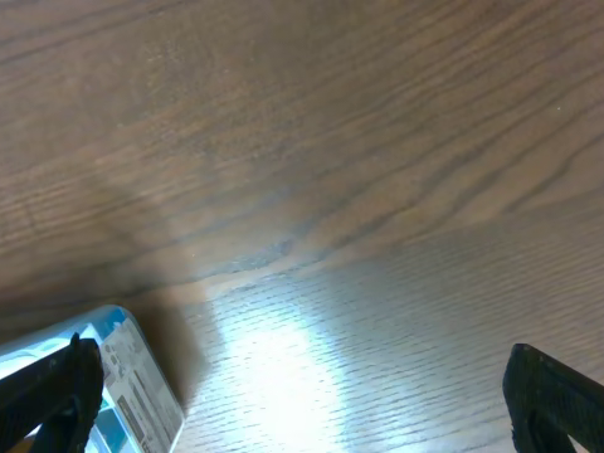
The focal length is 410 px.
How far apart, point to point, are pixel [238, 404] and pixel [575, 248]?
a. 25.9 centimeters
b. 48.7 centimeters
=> a. 25.9 centimeters
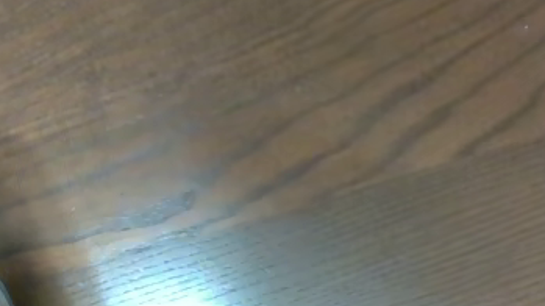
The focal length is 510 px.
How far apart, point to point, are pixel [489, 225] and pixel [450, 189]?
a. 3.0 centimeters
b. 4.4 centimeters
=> a. 3.0 centimeters
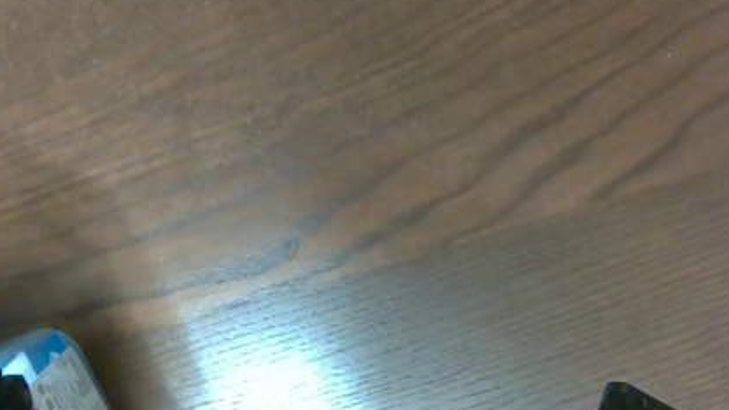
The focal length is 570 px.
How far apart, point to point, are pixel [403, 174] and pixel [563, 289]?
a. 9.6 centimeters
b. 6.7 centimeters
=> a. 9.6 centimeters
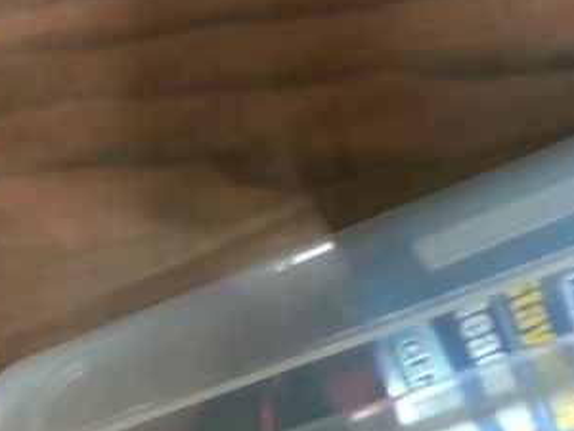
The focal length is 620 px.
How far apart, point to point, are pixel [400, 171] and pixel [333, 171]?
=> 1.4 centimeters
